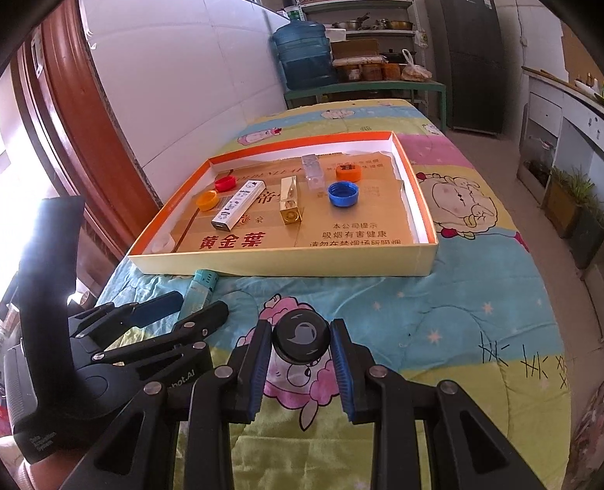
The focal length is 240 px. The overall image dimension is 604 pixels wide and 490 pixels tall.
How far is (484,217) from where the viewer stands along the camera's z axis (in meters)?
0.19

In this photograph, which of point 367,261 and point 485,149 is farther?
point 485,149

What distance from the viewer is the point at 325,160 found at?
0.32m

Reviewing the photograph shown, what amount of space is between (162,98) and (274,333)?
19.90 inches

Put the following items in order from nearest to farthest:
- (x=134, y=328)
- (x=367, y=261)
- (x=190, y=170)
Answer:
(x=367, y=261)
(x=134, y=328)
(x=190, y=170)

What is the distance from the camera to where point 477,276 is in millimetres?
147

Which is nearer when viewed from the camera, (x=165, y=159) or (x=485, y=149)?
(x=165, y=159)

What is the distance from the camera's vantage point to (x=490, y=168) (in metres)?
1.15

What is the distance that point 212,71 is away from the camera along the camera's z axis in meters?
0.50

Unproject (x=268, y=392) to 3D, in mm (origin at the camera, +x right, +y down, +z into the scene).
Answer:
(-21, 90, 125)

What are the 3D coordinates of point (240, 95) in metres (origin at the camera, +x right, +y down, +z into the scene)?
(-0.201, -0.498, 0.653)

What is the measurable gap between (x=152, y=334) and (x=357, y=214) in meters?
0.22

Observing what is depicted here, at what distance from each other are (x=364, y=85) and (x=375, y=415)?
1.24 m

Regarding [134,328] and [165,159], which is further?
[165,159]

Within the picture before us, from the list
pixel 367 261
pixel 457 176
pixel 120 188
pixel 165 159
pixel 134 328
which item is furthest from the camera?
pixel 165 159

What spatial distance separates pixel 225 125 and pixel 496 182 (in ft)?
4.74

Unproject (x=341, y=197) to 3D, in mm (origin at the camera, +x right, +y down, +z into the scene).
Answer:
(37, -46, 224)

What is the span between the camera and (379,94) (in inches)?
64.58

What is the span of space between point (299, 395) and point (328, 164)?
0.28m

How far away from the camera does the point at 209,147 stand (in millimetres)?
524

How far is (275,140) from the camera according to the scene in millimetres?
456

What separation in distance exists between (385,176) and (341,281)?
0.516 feet

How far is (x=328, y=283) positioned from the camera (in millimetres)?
174
